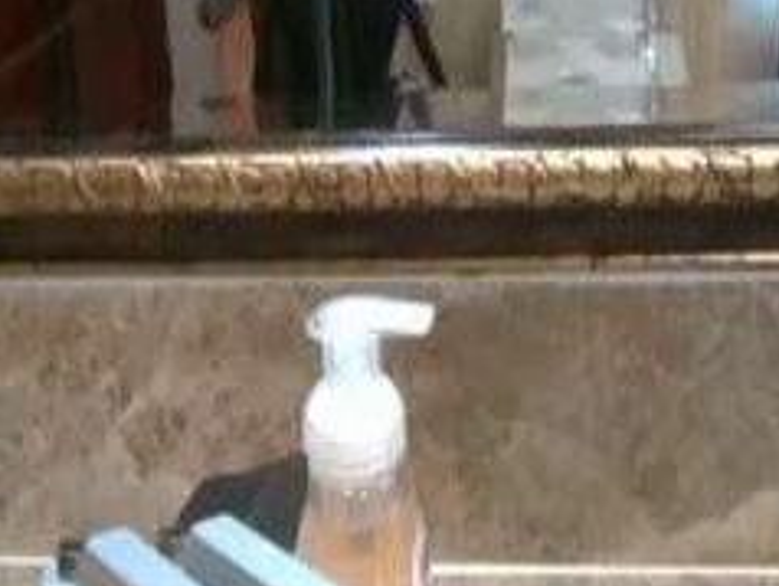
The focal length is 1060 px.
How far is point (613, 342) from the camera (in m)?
0.489
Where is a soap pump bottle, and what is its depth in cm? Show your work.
Position in the image: (358, 531)
Endpoints: (305, 447), (407, 450)
Size in pixels = √((407 − 305)² + (450 − 447)²) = 102 px
Real size ≈ 3.8 cm
Depth = focal length × real size ÷ size in pixels = 1060 × 3.8 ÷ 102 = 39.5 cm
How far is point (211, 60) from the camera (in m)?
1.814
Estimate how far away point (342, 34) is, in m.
1.573
